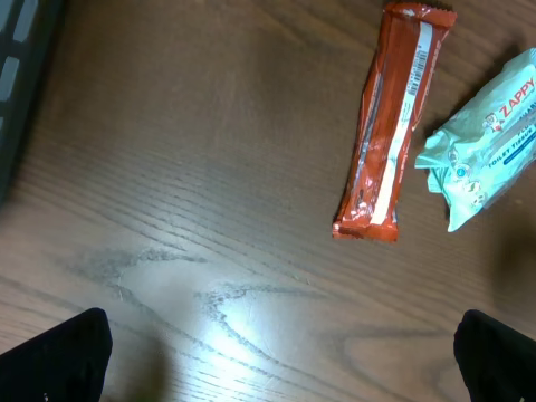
How far is the glossy red snack packet located at (417, 24) beyond where the jaws currently end, along the gripper axis?
Options: 9.5 cm | 6.4 cm | 14.2 cm | 21.2 cm
21.2 cm
How far ahead of your fingertips is the teal pack located at (516, 117), counting only the way the gripper faces?
Options: 18.3 cm | 30.3 cm
18.3 cm
Do you need to move left to be aligned with the teal pack located at (516, 117)?
Options: No | Yes
No
